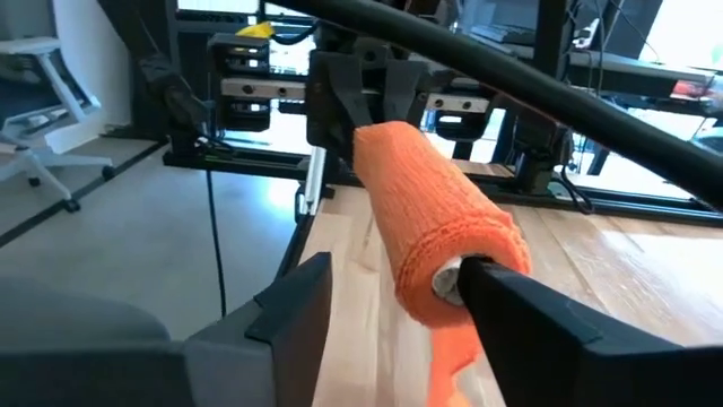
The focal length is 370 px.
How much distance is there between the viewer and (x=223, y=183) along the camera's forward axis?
2.134 m

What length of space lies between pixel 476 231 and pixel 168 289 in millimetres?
1519

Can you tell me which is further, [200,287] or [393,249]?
[200,287]

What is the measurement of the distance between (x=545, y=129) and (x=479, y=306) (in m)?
0.554

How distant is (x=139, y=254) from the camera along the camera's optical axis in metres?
1.517

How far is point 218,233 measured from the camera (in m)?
1.706

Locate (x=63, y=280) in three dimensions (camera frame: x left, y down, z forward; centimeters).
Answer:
(113.9, 28.2, 135.1)

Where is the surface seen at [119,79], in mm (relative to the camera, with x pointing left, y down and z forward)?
(1758, -883, 2550)

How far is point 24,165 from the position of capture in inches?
70.04

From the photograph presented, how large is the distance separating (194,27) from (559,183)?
7.761ft

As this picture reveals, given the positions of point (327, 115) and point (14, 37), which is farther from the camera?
point (14, 37)

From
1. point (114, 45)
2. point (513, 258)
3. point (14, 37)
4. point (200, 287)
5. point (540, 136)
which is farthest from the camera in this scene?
point (114, 45)

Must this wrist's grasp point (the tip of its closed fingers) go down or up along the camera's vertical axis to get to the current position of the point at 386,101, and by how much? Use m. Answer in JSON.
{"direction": "up", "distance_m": 0.075}

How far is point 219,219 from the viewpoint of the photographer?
1.801m

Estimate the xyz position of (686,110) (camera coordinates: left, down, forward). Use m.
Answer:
(-1.620, -0.486, 1.852)

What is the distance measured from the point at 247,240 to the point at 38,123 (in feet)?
3.557

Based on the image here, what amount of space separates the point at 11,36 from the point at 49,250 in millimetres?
1009

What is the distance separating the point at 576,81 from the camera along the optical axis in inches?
33.60

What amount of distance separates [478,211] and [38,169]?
7.799ft

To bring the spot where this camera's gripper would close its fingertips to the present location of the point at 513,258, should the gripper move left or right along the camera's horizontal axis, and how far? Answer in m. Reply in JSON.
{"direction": "right", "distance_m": 0.028}

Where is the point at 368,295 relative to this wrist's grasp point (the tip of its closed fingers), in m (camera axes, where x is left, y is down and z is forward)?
(0.011, 0.079, 0.286)

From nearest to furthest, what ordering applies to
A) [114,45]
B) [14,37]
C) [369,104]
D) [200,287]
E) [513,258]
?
[513,258], [369,104], [200,287], [14,37], [114,45]

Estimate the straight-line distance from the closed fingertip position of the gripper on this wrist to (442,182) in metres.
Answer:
0.028

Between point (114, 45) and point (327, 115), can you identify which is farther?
point (114, 45)

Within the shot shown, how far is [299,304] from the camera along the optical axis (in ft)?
0.239

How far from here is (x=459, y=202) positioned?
10.1 centimetres

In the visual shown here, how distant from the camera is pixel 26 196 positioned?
1.802m
